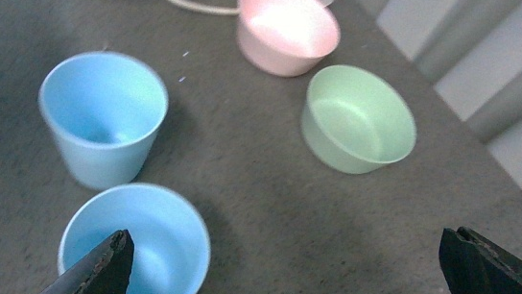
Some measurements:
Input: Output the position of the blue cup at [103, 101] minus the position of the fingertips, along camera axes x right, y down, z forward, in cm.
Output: (-11.6, -6.1, 18.9)
